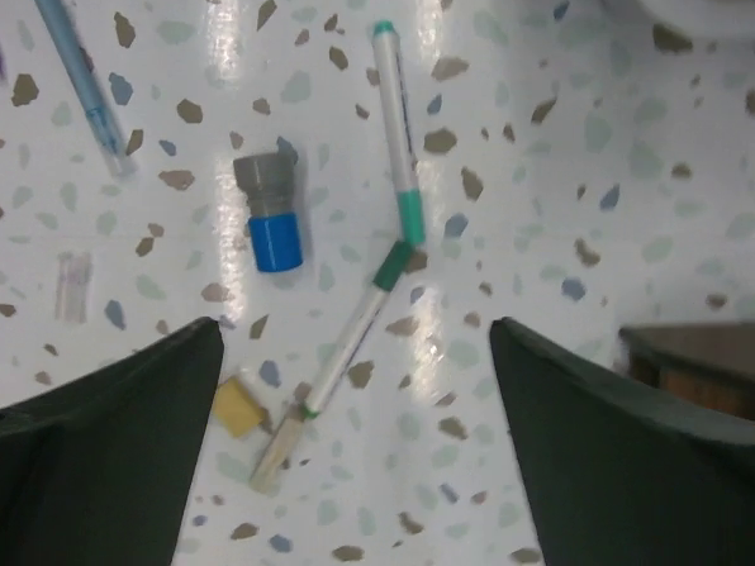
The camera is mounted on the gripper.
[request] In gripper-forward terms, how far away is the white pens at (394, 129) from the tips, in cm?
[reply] about 16.0 cm
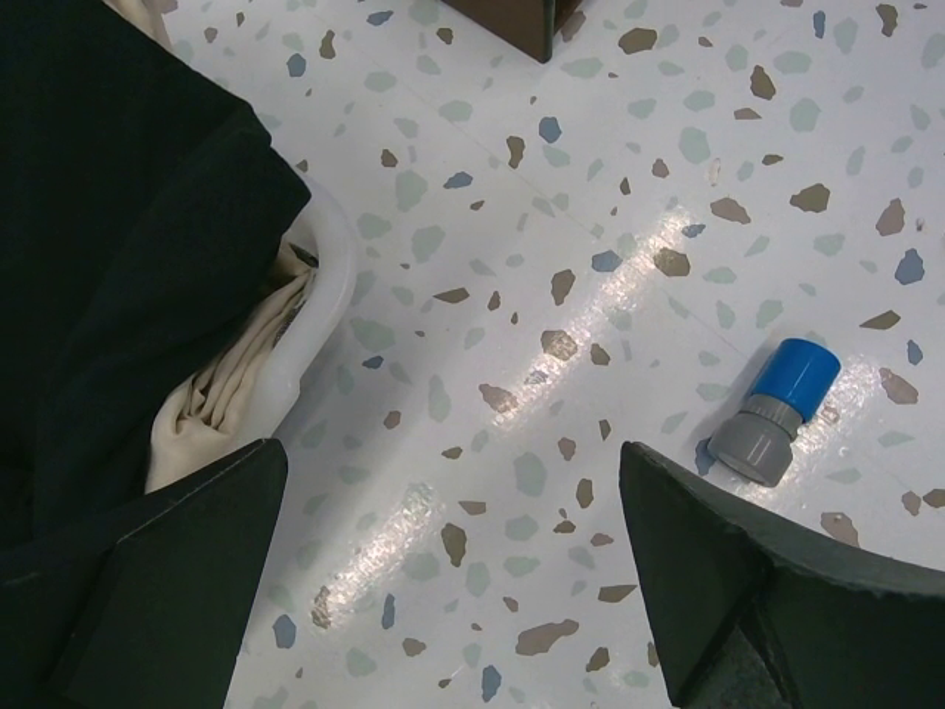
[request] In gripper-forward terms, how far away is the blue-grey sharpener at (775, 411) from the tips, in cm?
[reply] about 6.7 cm
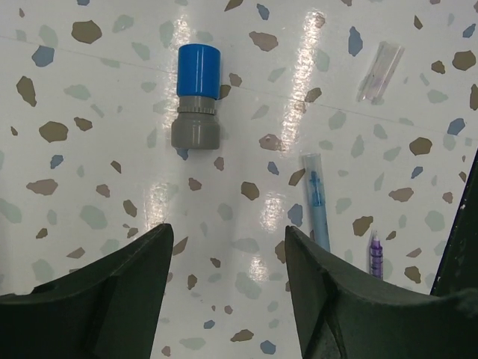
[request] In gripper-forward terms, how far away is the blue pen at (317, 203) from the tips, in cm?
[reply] about 5.3 cm
